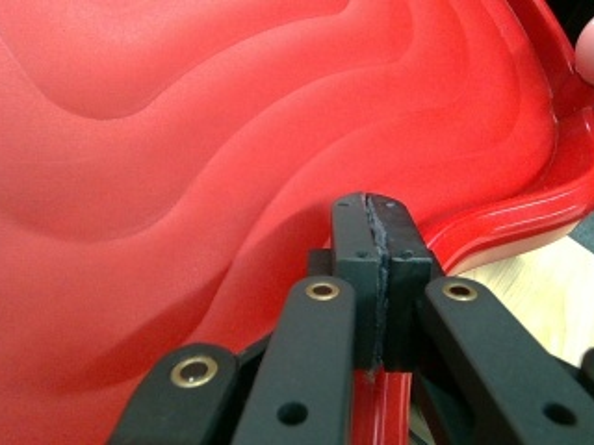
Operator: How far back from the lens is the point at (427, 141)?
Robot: 6 inches
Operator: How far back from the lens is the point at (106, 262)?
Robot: 4 inches
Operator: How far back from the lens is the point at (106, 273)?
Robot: 4 inches
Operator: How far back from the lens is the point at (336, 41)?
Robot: 5 inches
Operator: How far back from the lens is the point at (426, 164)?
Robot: 5 inches
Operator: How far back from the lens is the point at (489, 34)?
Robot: 6 inches
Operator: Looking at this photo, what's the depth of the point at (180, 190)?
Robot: 4 inches
